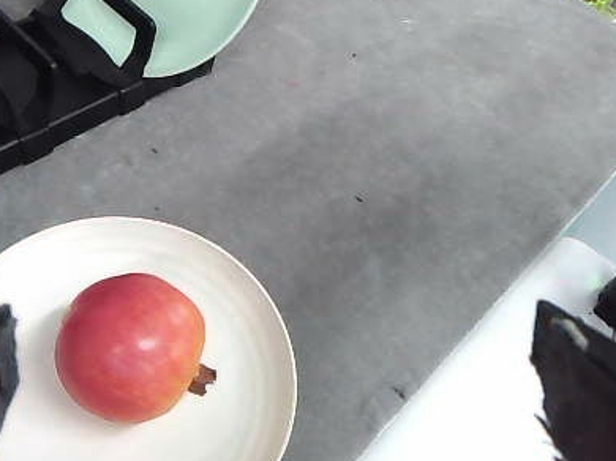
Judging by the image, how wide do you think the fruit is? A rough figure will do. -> Roughly 8 cm.
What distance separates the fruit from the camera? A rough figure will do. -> Roughly 38 cm from the viewpoint.
